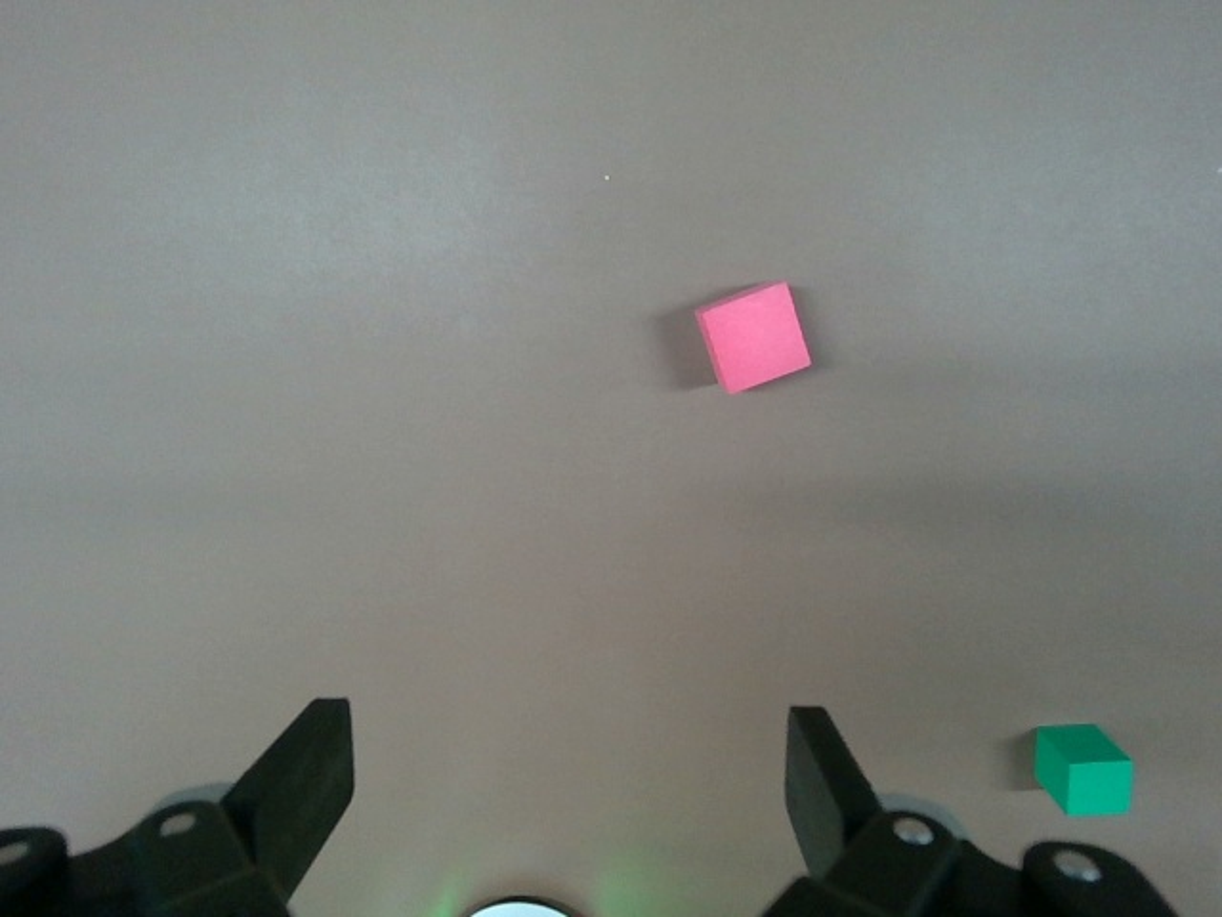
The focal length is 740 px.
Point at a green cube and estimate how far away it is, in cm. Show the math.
Location: (1083, 767)
Edges: (1083, 725), (1083, 816)
Apparent size = 816 - 725 = 91 px
Physical size ~ 7.2 cm
Distance from the camera = focal length * physical size / apparent size = 740 * 7.2 / 91 = 58.5 cm
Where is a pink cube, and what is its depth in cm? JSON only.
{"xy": [753, 337], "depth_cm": 49.9}
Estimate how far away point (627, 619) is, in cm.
61.5
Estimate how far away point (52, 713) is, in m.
0.653
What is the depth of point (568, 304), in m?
0.556
